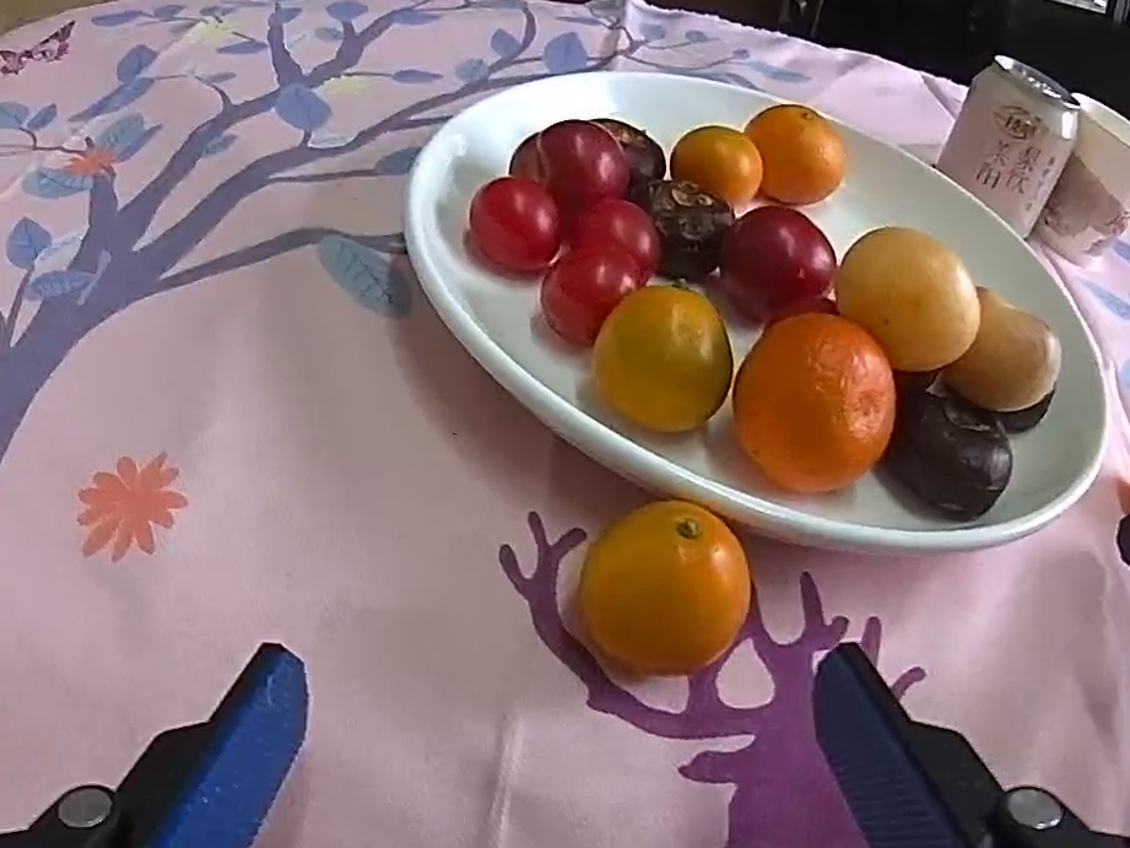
[request] How much is the distance from the paper cup located at (1110, 173) to the white plate located at (457, 145)? Measure in cm. Tell me briefly.
[reply] Around 33.8 cm, point to point.
[request] Judging by the image, how wide do you think the red tomato located at (511, 217) is? Measure in cm. Tell me briefly.
[reply] Best guess: 2.9 cm.
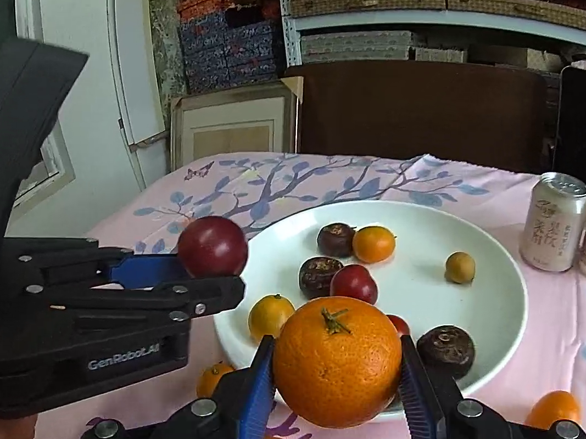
[request] How much is the distance from the large orange located at (337, 349) to the white plate located at (490, 307)? Measure in cm. Tell me briefly.
[reply] Around 20.2 cm, point to point.
[request] Judging by the image, how wide do you think the large orange located at (337, 349) is? Measure in cm. Tell me briefly.
[reply] Best guess: 4.1 cm.
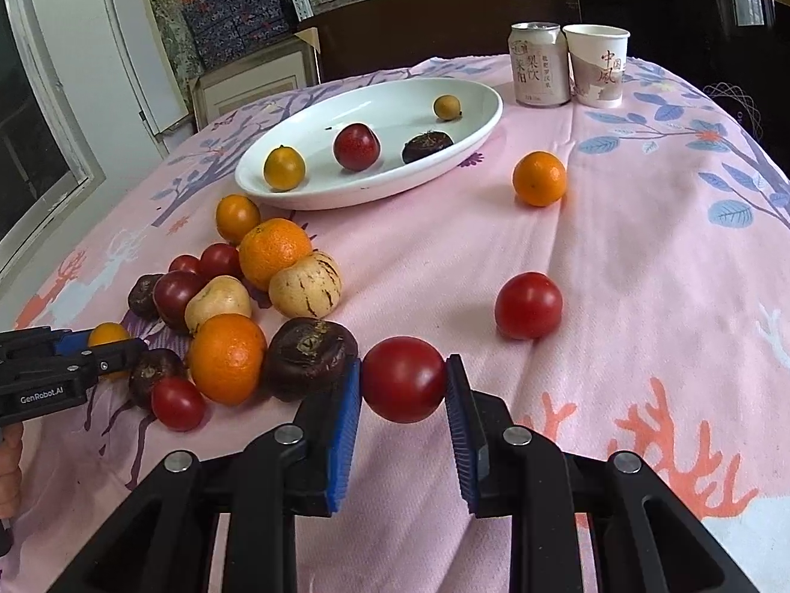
[request] How much is the distance from the orange fruit located at (226, 355) to the plate located at (396, 110)? Measure in cm. Tell me briefly.
[reply] Around 33.9 cm, point to point.
